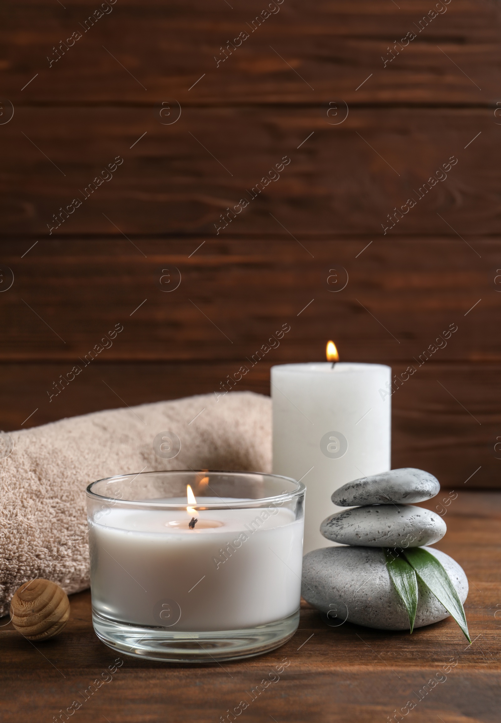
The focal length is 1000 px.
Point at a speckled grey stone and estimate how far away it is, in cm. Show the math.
Position in the image: (369, 588)
Edge pixels: (303, 578), (463, 601)
Size in the image = √((463 − 303)² + (601 − 578)²) = 162 px
Actual size ≈ 8.2 cm
Depth = focal length × actual size / size in the image = 1000 × 8.2 / 162 = 50.6 cm
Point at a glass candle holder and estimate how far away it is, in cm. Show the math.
Position in the image: (195, 563)
Edge pixels: (91, 567), (301, 559)
Size in the image = √((301 − 91)² + (567 − 559)²) = 210 px
Actual size ≈ 9.9 cm
Depth = focal length × actual size / size in the image = 1000 × 9.9 / 210 = 47.1 cm
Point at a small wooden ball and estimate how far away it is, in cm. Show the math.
Position in the image: (40, 609)
Edge pixels: (30, 639), (48, 580)
Size in the image = √((48 − 30)² + (639 − 580)²) = 62 px
Actual size ≈ 3.0 cm
Depth = focal length × actual size / size in the image = 1000 × 3.0 / 62 = 48.4 cm
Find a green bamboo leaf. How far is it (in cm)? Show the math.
Position in the image: (438, 583)
Edge pixels: (413, 547), (471, 642)
Size in the image = √((471 − 413)² + (642 − 547)²) = 111 px
Actual size ≈ 5.6 cm
Depth = focal length × actual size / size in the image = 1000 × 5.6 / 111 = 50.5 cm
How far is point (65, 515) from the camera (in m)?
0.545
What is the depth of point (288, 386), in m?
0.600
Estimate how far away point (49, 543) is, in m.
0.532
